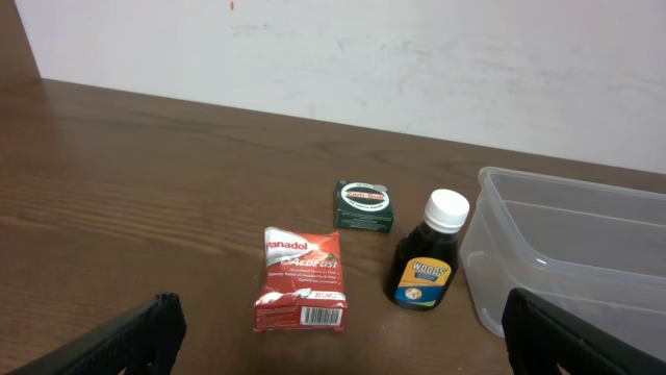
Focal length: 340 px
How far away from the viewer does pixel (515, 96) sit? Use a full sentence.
Pixel (515, 96) sits 0.562 m from the camera.
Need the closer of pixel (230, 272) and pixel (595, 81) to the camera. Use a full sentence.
Pixel (230, 272) and pixel (595, 81) differ in depth, and the closer of them is pixel (230, 272).
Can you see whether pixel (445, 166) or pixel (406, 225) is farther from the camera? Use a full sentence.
From the camera's viewpoint, the farther of pixel (445, 166) and pixel (406, 225) is pixel (445, 166).
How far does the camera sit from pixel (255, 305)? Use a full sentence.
The scene depth at pixel (255, 305) is 0.245 m.
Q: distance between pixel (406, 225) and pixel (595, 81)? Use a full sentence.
From pixel (406, 225) to pixel (595, 81) it is 0.428 m.
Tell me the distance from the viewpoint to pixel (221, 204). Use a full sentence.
Seen from the camera, pixel (221, 204) lies at a depth of 0.382 m.
